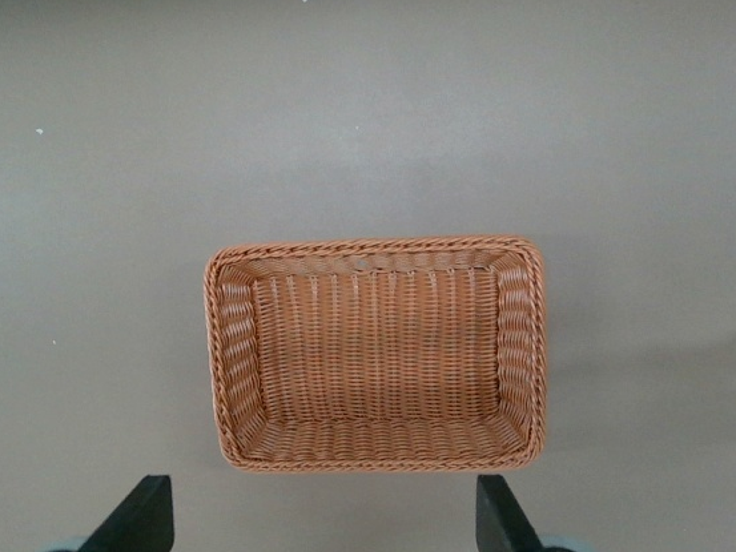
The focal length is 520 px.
So how far is the brown basket at pixel (375, 451) from pixel (454, 305)? Use m. Just the number. If something is missing from the image, reply unknown.
Answer: 0.180
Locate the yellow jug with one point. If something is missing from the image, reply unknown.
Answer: unknown
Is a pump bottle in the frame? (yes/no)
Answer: No
